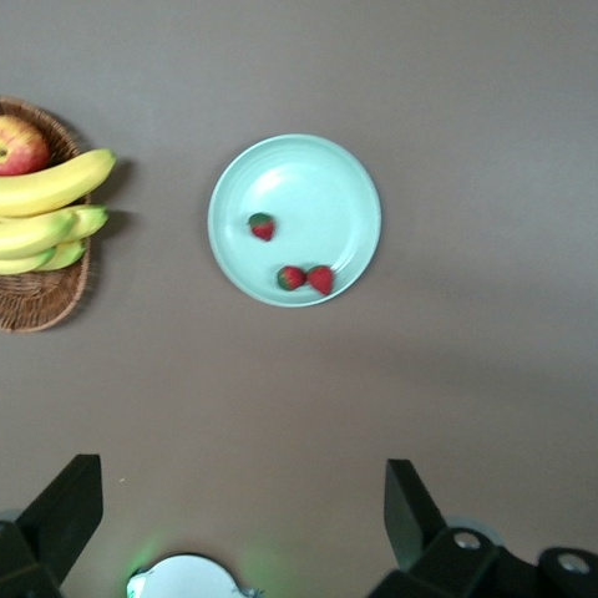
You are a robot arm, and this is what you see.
**Is the berry located at x=322, y=274 less than 1000 millimeters from where the fingers end? Return a boolean.**
True

**Is the bumpy red strawberry located at x=261, y=223 less than 230 millimeters from where the fingers end? Return a boolean.**
False

